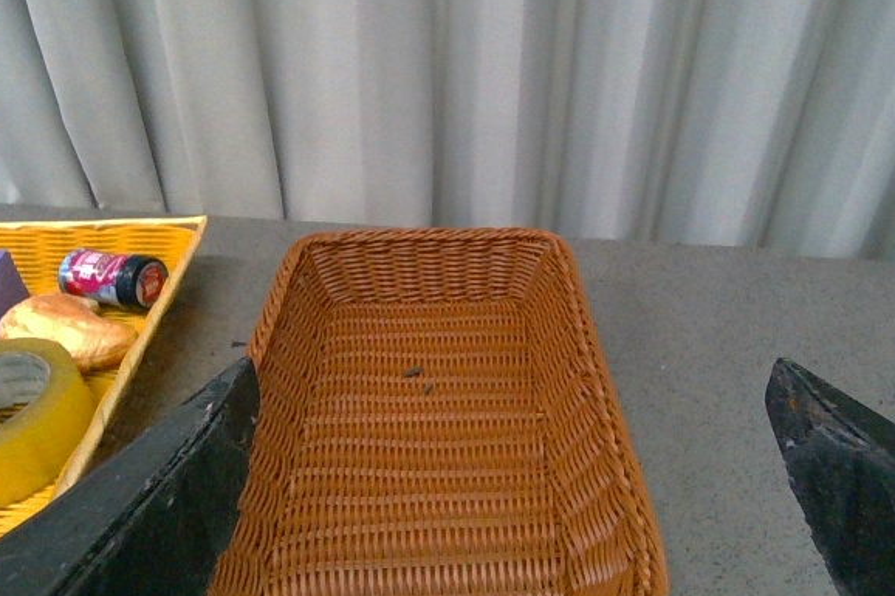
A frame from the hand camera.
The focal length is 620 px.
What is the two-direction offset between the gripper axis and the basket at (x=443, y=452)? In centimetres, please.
Go 1.3 cm to the left and 26.3 cm down.

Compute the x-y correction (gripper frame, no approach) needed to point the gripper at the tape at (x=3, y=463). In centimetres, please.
To center the tape at (x=3, y=463) on the tool axis, the gripper moves 27.6 cm to the left and 23.1 cm down.

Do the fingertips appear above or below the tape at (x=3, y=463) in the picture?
In the picture, the fingertips are above the tape at (x=3, y=463).

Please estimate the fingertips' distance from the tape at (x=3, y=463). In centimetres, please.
My estimate: 39.8 cm.

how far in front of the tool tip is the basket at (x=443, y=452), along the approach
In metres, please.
Still 0.208 m.

